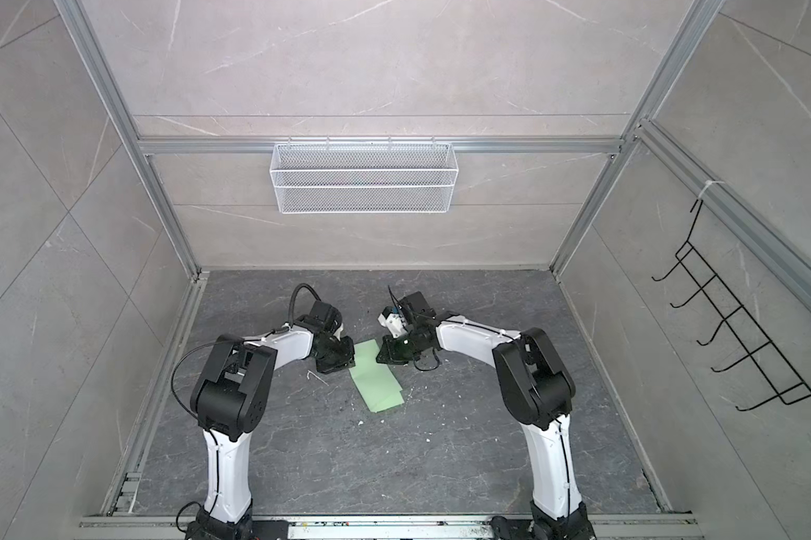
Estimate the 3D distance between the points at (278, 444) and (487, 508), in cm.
47.2
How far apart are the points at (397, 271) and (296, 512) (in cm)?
74.0
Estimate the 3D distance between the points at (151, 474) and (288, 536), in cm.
33.5
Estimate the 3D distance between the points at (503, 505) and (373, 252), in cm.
77.5
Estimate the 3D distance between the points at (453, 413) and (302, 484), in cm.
38.5
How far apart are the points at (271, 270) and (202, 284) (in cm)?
22.4
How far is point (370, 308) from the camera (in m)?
1.134
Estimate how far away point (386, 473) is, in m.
0.836
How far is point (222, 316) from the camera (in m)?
1.118
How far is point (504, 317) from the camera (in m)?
1.120
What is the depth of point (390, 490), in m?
0.813
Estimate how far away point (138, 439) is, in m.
0.935
